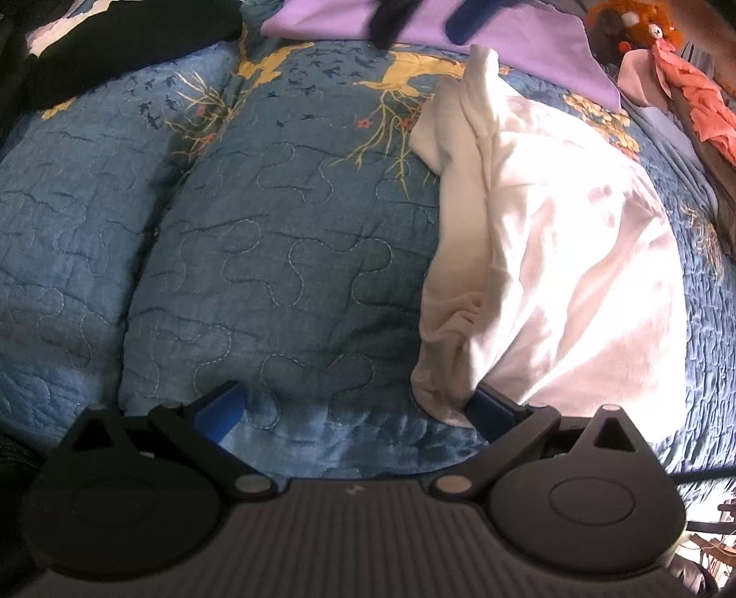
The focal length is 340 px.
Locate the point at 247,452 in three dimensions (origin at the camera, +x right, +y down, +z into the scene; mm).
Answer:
(-51, 73, 146)

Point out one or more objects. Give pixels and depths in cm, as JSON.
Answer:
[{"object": "white shirt", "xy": [552, 257], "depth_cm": 12.1}, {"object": "blue quilt", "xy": [276, 257], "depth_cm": 17.4}]

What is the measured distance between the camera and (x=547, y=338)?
12.2cm

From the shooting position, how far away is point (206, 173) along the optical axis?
208 millimetres

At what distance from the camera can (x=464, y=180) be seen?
14.0 cm

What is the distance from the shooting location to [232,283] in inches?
6.73

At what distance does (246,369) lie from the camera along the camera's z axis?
6.14 inches

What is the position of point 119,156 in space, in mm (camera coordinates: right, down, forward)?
(-178, -110, 199)

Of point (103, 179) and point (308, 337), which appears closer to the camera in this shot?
point (308, 337)

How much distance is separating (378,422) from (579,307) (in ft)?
0.349

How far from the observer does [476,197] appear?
13.6 centimetres

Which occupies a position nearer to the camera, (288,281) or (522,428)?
(522,428)

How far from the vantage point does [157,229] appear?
219 millimetres

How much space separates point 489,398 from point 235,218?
15.9 cm

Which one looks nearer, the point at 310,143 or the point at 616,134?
the point at 310,143

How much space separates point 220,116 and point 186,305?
0.208 m

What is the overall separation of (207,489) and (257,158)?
19.6 cm

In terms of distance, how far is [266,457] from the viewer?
0.147m
